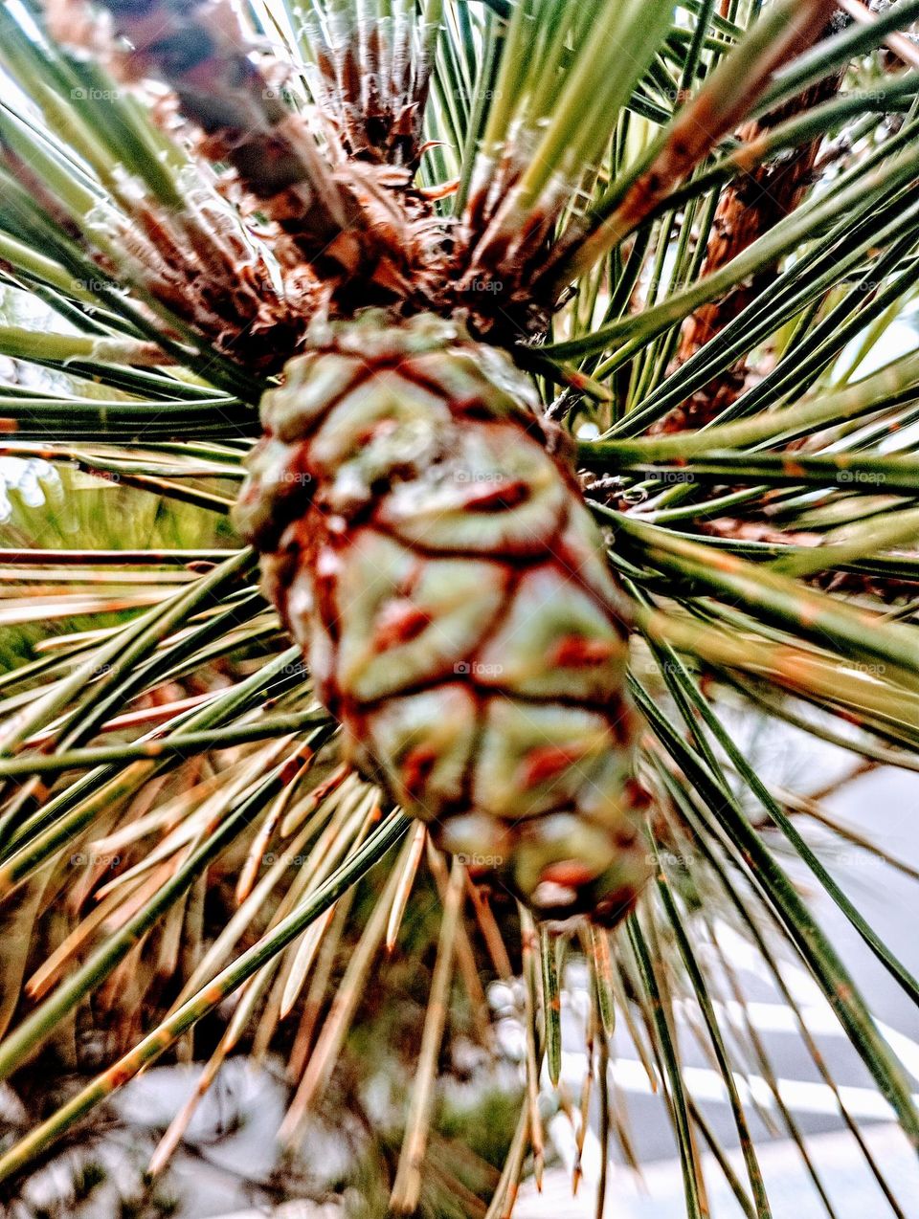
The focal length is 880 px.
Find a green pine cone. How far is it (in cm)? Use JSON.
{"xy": [456, 606], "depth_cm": 6.4}
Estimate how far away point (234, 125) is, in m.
0.070
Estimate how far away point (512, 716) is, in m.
0.064
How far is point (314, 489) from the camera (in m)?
0.071
